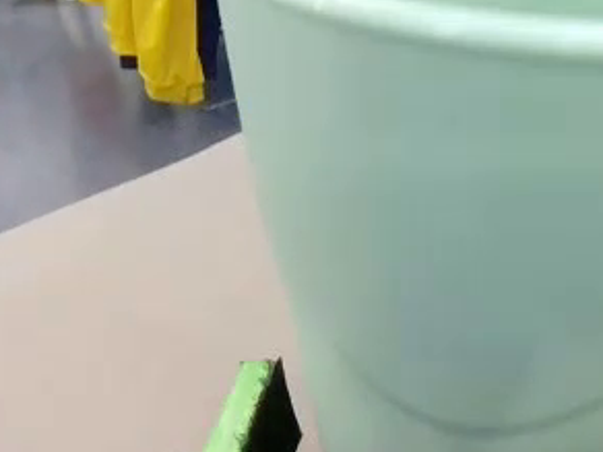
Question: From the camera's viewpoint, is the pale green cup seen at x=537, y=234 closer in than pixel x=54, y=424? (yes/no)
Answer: Yes.

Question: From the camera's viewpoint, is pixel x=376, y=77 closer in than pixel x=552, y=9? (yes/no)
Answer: Yes.

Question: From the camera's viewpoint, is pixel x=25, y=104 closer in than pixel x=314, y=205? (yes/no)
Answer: No.

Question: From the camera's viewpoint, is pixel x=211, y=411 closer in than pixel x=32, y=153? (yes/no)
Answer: Yes.

